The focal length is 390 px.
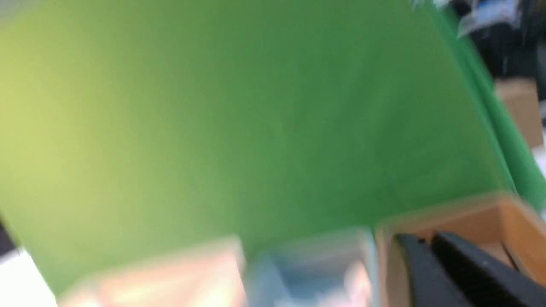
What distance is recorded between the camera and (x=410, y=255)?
96 mm

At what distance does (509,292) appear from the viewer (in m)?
0.078
